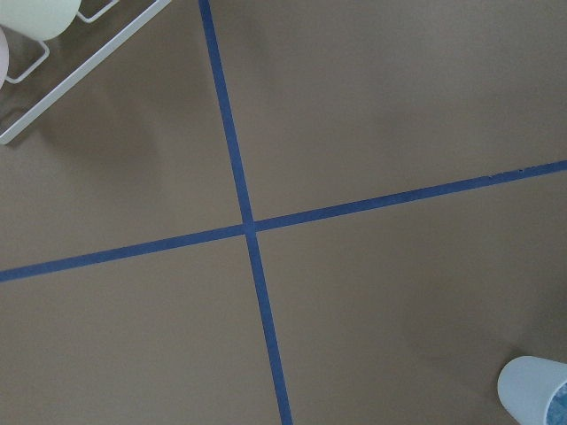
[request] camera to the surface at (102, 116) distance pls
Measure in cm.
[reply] Approx. 37.8 centimeters.
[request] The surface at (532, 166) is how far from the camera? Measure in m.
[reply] Approx. 0.398 meters.
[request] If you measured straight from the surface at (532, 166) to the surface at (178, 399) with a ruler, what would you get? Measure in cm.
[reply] Approx. 40.2 centimeters.
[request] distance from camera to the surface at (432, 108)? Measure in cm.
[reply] Approx. 39.4 centimeters.
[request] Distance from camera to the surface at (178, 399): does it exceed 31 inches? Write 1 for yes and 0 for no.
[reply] 0
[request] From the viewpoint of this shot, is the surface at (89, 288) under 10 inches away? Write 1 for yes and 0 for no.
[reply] 0
